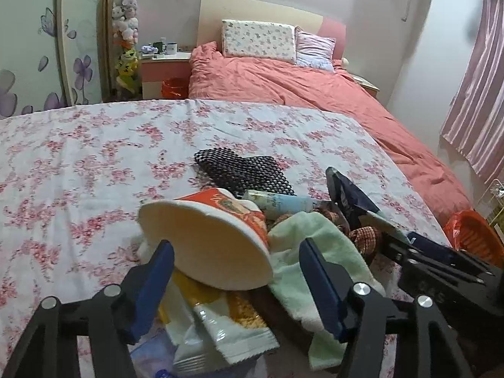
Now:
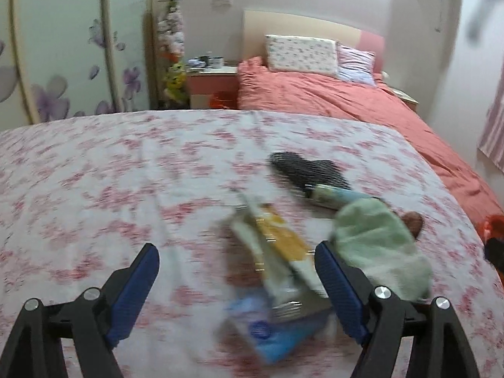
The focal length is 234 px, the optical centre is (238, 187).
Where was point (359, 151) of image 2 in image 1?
[308, 143]
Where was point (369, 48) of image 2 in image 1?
[330, 34]
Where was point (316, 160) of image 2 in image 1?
[253, 157]
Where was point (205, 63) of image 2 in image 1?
[158, 49]
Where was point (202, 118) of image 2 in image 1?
[131, 112]
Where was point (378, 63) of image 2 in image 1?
[339, 49]
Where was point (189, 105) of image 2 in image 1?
[140, 93]
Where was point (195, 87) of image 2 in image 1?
[147, 74]
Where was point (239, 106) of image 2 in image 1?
[189, 93]
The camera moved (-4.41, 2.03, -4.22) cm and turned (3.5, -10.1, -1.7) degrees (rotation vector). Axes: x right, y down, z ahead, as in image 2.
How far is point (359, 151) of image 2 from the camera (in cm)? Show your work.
In image 1: (308, 143)
Lens distortion: too large to triangulate
Estimated depth ~ 36.5 cm
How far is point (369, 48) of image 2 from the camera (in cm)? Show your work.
In image 1: (330, 34)
Lens distortion: too large to triangulate
Estimated depth ~ 179.1 cm
